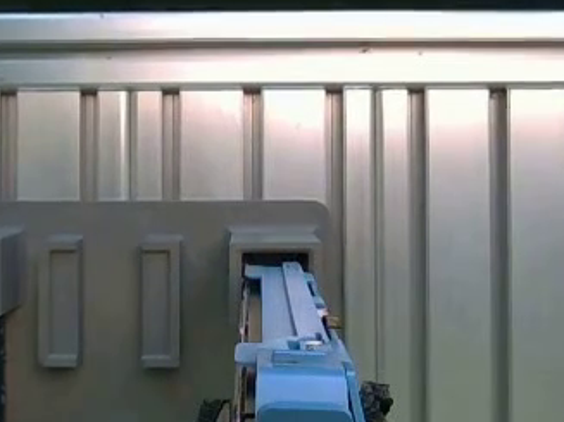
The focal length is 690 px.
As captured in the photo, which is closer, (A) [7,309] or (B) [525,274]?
(A) [7,309]

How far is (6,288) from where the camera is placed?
0.303 meters

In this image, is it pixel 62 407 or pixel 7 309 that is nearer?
pixel 7 309

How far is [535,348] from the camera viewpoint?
0.346 m

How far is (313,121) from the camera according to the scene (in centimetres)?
33.1

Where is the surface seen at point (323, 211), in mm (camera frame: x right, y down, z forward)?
(19, -1, 328)

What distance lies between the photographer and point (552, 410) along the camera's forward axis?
348mm

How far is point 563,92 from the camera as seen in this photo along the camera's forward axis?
0.337m

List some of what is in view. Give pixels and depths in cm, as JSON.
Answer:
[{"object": "blue bracket", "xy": [300, 414], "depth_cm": 12.7}]

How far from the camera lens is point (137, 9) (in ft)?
3.666

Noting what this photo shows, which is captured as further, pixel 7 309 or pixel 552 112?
pixel 552 112

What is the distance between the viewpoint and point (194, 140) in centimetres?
32.8

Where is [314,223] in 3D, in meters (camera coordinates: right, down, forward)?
(0.015, 0.005, 0.328)

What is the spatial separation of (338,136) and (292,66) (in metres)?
0.041

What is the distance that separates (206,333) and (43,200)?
100 mm

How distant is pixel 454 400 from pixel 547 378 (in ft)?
0.153

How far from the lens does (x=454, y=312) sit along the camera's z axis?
34.2cm

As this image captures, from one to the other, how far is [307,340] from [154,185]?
0.179 meters
